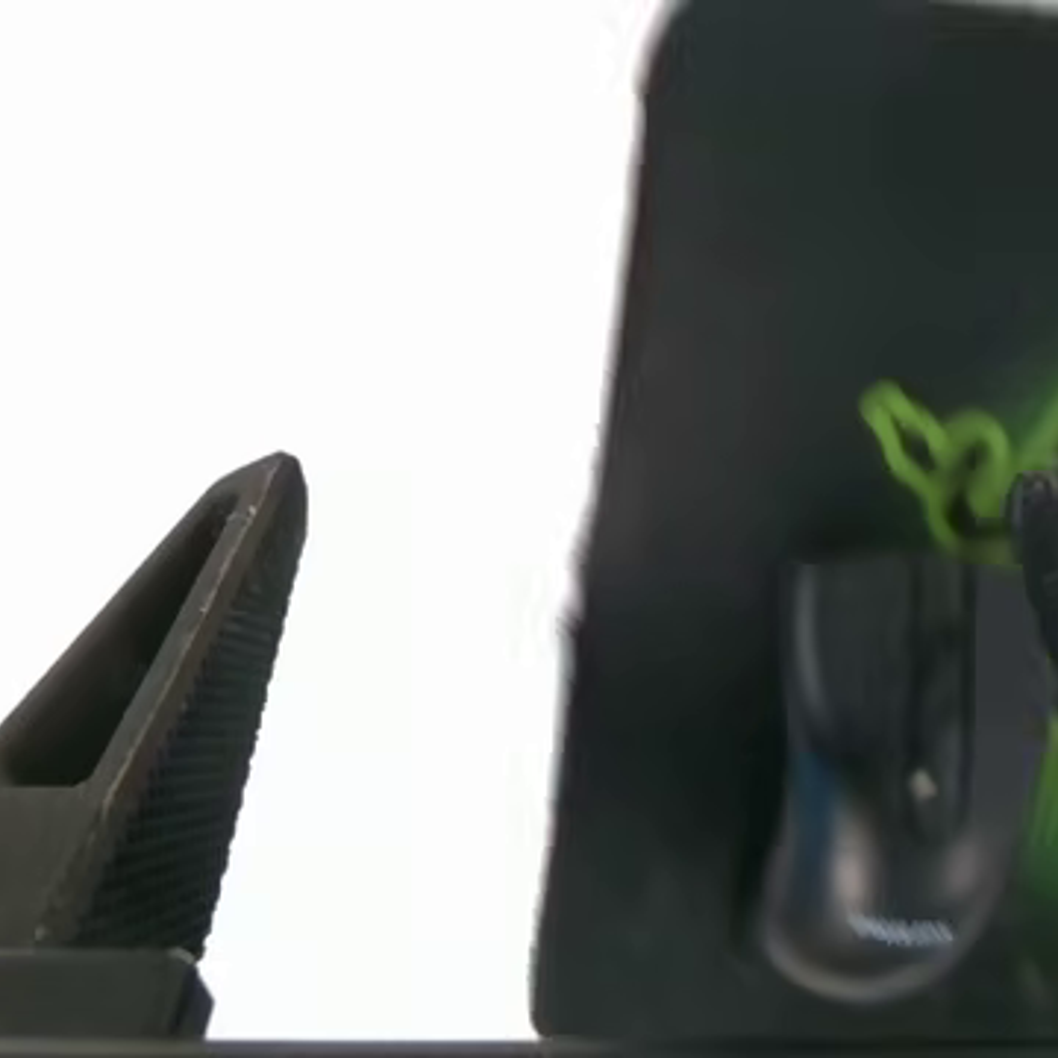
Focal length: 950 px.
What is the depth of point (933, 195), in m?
0.19
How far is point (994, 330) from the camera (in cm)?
20.0
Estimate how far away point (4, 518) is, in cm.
19.8
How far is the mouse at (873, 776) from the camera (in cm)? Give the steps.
True size ≈ 5.0 cm
Opposite edges: (785, 769), (1034, 790)
Apparent size = √((1034 − 785)² + (790 − 769)²) = 250 px
Depth = focal length × true size ÷ apparent size = 950 × 5.0 ÷ 250 = 19.0 cm
